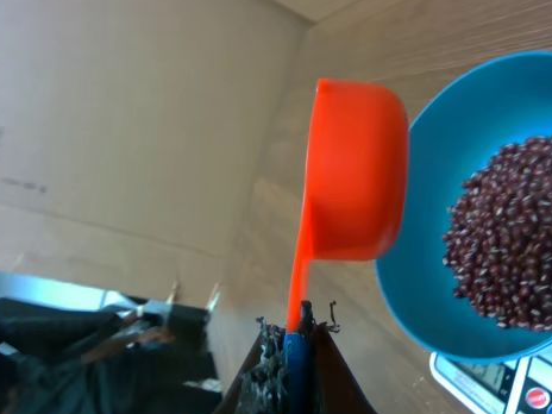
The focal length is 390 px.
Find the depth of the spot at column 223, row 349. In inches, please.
about 33.9 inches
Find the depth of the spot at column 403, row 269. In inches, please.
about 10.5 inches
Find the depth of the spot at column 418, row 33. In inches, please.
about 18.8 inches
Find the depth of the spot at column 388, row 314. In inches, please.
about 15.4 inches
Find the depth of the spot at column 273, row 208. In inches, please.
about 31.8 inches
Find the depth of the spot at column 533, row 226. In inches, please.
about 8.4 inches
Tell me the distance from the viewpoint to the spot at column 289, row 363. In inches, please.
about 2.8 inches
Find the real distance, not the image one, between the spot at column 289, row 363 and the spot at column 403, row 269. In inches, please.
about 8.4 inches
